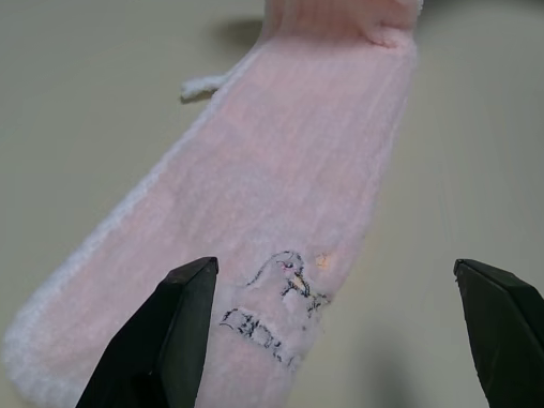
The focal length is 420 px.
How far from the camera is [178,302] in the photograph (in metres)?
0.092

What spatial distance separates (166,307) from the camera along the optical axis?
90 millimetres

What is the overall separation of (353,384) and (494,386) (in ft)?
0.261

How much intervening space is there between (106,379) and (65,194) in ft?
0.654

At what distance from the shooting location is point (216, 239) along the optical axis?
0.651 feet

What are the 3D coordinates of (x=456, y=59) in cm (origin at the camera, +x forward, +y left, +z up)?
(32.8, -14.5, 11.3)

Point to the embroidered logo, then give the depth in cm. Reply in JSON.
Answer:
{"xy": [274, 306], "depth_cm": 16.9}

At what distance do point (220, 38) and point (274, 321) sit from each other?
0.283m

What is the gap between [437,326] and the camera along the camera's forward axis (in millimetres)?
178

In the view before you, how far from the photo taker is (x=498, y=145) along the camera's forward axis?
25.6 centimetres

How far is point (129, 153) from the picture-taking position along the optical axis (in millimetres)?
269

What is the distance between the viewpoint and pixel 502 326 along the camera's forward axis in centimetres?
9.1

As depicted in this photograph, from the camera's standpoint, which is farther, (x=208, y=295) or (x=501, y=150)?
(x=501, y=150)

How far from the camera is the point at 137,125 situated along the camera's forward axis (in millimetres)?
289

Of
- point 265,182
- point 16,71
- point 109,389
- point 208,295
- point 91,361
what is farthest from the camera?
point 16,71

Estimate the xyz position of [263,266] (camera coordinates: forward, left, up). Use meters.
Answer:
(0.184, 0.003, -0.028)

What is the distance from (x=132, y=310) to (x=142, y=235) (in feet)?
0.141

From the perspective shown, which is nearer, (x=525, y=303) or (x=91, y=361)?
(x=525, y=303)
